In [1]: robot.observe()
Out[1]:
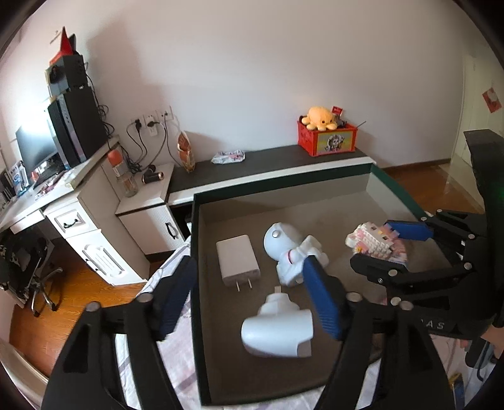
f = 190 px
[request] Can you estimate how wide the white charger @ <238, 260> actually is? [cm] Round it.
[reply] Approximately 4 centimeters.
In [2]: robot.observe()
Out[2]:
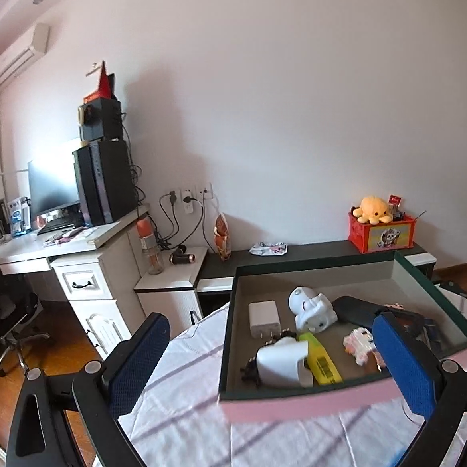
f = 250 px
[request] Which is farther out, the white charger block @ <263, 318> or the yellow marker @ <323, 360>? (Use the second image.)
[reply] The white charger block.
